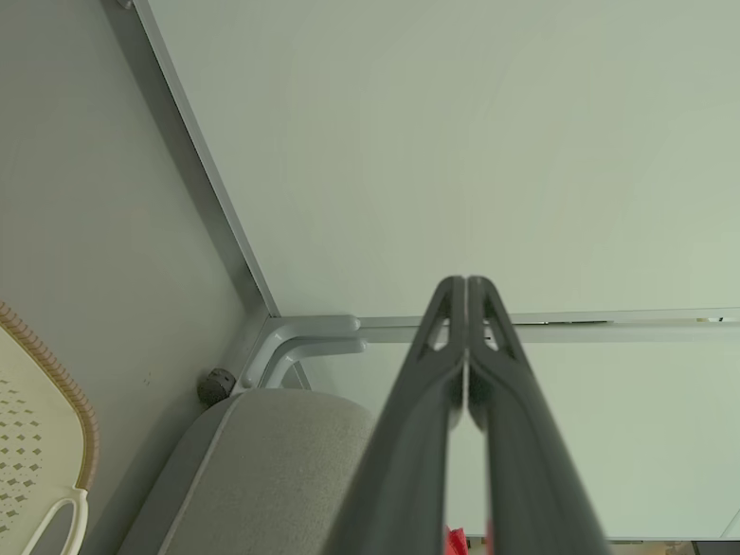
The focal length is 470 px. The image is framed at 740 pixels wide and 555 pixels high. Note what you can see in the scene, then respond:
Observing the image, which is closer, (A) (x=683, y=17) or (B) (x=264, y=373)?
(A) (x=683, y=17)

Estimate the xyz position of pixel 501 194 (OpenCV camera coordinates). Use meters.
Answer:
(0.208, -0.132, 0.711)

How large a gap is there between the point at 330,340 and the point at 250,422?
0.988ft

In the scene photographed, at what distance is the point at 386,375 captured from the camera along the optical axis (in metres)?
1.053

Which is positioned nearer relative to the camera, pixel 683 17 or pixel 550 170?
pixel 683 17

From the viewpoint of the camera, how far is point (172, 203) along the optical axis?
2.645 feet

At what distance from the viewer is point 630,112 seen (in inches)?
23.06

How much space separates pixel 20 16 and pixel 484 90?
0.548 meters

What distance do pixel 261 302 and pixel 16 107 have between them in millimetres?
587

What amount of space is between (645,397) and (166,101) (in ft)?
3.605

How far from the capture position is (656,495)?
1.214m

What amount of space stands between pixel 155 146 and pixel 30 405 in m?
0.448

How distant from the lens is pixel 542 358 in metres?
0.931

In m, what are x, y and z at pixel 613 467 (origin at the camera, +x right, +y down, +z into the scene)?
(0.646, 0.511, 1.153)

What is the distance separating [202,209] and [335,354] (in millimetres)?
384

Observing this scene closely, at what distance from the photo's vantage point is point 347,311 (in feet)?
3.095

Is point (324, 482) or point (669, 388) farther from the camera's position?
point (669, 388)

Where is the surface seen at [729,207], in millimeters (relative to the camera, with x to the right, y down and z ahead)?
(559, -109, 637)

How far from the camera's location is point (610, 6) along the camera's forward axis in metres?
0.511

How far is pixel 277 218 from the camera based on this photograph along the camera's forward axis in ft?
2.699

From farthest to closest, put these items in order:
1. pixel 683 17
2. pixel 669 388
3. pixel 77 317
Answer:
pixel 669 388, pixel 77 317, pixel 683 17

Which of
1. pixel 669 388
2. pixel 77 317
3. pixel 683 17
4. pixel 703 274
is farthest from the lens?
pixel 669 388

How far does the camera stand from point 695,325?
2.611ft
